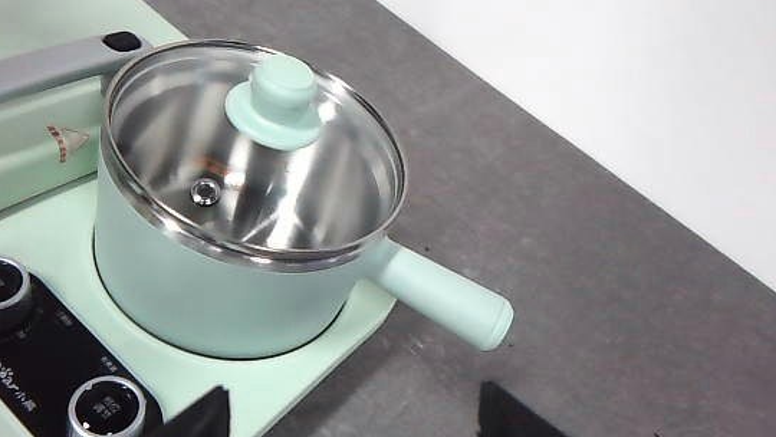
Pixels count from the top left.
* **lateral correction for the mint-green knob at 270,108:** Left 4.0 cm
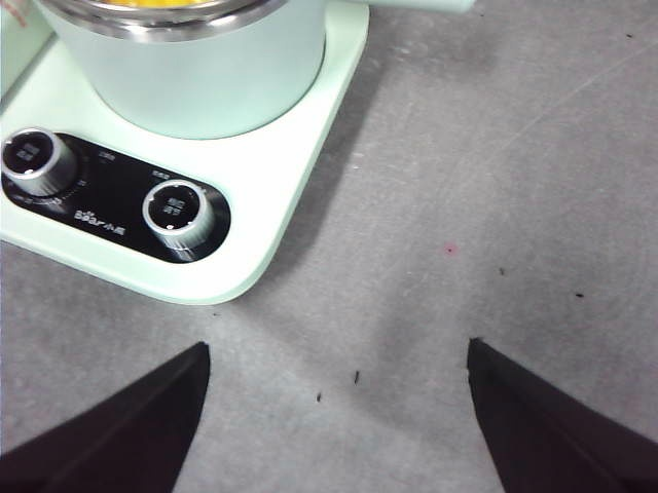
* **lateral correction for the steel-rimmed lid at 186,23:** Left 6.6 cm
